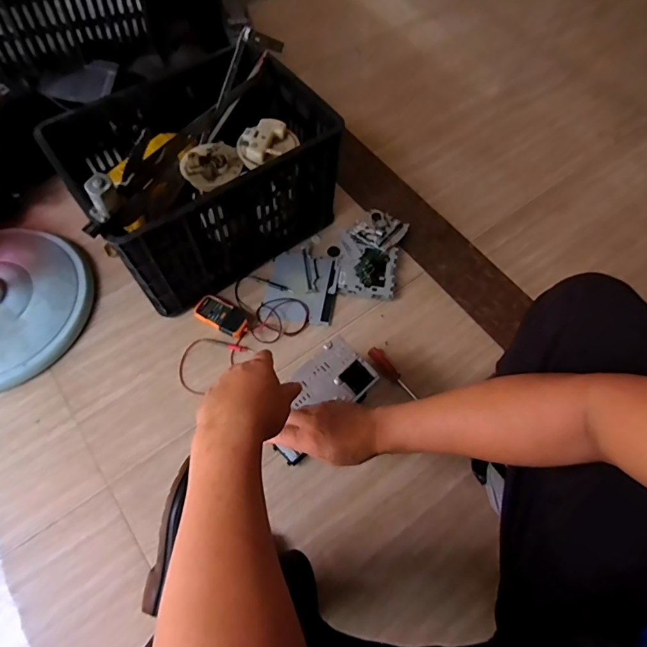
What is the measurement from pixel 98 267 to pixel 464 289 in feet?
2.851

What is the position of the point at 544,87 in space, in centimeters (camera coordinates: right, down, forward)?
(75.5, -80.7, 143.5)

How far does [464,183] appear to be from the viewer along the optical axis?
129.8 centimetres

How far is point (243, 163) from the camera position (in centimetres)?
84.6

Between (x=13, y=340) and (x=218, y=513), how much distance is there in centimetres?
82.6

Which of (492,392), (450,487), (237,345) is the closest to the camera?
(492,392)

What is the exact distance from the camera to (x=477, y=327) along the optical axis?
94.5 centimetres

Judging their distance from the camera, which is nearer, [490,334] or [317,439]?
[317,439]

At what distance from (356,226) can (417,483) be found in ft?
1.964

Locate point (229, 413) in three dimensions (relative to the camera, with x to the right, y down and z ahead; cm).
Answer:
(-7.6, 7.3, 33.9)

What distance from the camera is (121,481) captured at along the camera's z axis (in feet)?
2.605

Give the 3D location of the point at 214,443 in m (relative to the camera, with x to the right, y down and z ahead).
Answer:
(-0.083, 0.091, 0.318)

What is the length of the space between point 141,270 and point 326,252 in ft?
1.401

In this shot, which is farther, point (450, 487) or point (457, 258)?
point (457, 258)

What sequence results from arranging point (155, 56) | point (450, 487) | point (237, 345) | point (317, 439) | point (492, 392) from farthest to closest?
point (155, 56) → point (237, 345) → point (450, 487) → point (317, 439) → point (492, 392)

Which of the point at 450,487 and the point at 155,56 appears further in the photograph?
the point at 155,56

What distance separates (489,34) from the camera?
1.456 metres

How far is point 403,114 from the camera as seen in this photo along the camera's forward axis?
4.340 feet

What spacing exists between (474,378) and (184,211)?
26.05 inches

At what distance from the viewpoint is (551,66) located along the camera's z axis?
1542 millimetres

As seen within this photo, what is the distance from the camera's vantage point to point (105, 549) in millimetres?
735

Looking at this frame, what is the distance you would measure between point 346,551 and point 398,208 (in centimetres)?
79.4

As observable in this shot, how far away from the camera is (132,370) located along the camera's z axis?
35.10 inches
